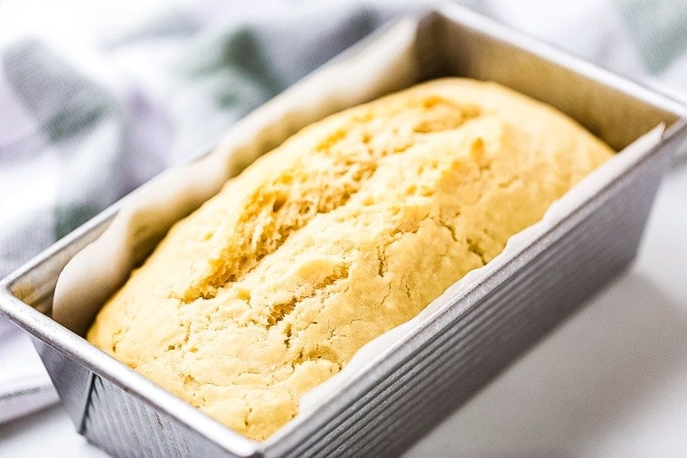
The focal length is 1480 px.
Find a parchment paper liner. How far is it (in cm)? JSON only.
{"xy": [256, 142], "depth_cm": 53.3}
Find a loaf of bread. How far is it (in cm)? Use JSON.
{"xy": [337, 245], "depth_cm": 47.3}
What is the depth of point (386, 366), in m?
0.427
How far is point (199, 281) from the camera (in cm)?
47.0
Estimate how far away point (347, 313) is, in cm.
45.9
